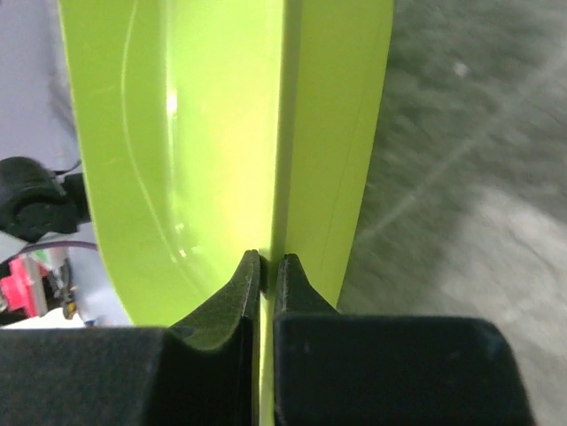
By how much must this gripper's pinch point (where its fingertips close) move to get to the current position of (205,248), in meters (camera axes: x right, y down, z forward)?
(-0.067, 0.013, 0.193)

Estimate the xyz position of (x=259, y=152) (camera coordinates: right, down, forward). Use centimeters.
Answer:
(-1.6, -4.0, 25.3)

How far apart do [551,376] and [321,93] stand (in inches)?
6.75

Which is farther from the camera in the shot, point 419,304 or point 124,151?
point 124,151

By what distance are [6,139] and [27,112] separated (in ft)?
0.194

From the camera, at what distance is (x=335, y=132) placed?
6.23 inches

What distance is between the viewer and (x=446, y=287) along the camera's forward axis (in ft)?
0.683

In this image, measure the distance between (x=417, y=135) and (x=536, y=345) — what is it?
0.387 ft

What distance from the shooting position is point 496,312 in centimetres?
19.2

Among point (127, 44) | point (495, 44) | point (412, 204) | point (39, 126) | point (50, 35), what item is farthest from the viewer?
point (39, 126)

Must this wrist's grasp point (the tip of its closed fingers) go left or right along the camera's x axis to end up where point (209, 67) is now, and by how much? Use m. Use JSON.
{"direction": "left", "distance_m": 0.052}

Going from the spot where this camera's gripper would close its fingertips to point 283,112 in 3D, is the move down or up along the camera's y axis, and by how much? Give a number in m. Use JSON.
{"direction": "up", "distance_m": 0.050}

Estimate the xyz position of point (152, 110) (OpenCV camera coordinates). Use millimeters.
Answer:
(-115, -90, 340)

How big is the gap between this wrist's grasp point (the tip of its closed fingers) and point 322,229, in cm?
3.5

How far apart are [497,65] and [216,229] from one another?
230mm

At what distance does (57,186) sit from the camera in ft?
1.403

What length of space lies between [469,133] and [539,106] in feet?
0.100

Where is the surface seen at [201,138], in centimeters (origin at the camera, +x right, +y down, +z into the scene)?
(-6.6, -6.0, 31.4)

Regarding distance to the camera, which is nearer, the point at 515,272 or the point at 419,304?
the point at 515,272

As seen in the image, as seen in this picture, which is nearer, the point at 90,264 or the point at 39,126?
the point at 39,126

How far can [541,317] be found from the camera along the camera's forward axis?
0.578ft

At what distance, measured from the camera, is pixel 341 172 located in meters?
0.175

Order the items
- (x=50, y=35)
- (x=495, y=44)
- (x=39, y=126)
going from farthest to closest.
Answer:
(x=39, y=126) > (x=50, y=35) > (x=495, y=44)

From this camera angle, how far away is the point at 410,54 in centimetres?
19.2

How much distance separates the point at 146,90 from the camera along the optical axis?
0.333 meters

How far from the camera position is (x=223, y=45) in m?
0.265

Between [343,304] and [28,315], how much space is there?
1.480m
